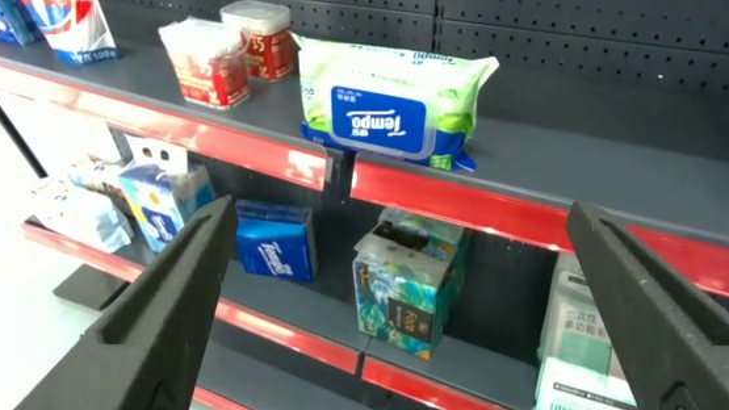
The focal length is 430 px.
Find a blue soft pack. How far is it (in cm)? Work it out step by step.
Position in the image: (275, 239)
Endpoints: (275, 204), (275, 276)
Size in the image = 276 − 204 = 72 px
Real size ≈ 13.2 cm
Depth = focal length × real size ÷ size in the image = 430 × 13.2 ÷ 72 = 78.8 cm
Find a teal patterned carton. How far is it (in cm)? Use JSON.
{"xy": [406, 285], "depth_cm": 59.3}
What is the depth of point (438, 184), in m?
0.424
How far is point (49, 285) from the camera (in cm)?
127.8
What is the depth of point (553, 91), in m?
0.553
